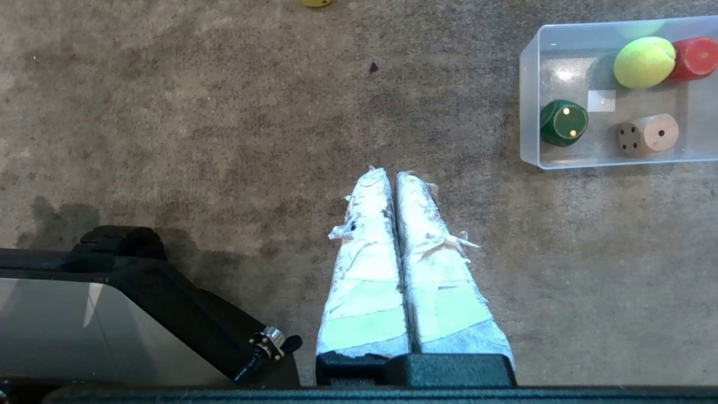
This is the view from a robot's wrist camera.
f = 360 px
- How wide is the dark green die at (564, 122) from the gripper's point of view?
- It's about 0.061 m across.
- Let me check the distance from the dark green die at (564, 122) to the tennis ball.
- About 0.126 m apart.
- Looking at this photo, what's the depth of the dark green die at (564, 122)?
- Maybe 0.476 m.
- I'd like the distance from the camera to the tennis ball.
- Maybe 0.469 m.
